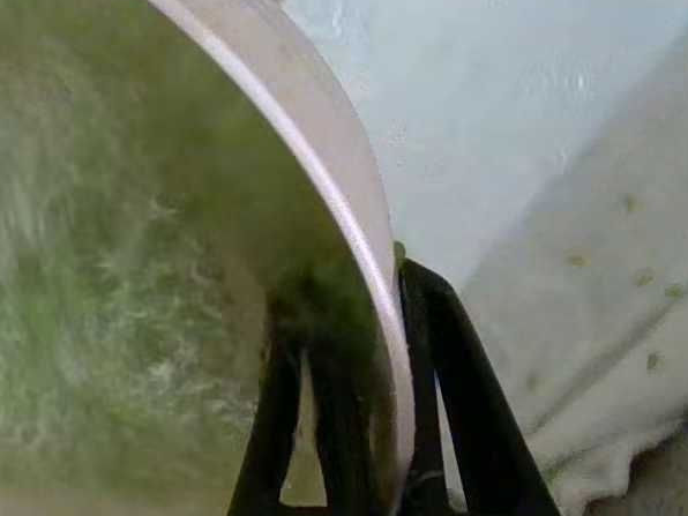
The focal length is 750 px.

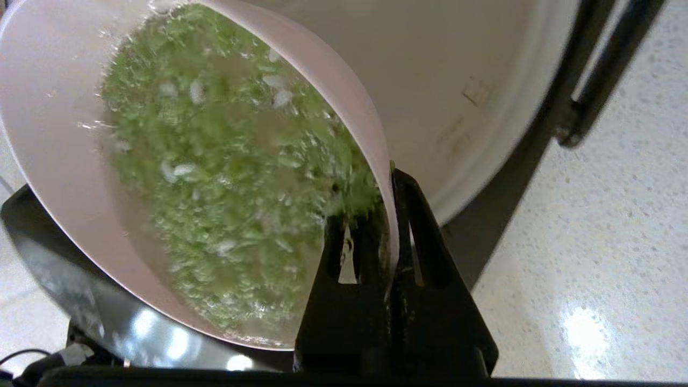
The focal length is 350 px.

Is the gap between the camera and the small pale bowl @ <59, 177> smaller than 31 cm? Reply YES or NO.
YES
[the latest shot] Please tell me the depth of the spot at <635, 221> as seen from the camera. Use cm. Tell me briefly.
26.1 cm, roughly.
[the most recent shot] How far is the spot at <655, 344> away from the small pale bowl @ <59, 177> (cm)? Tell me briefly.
Close to 42.6 cm.
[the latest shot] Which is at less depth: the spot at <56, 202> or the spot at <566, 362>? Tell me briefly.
Pretty sure it's the spot at <56, 202>.
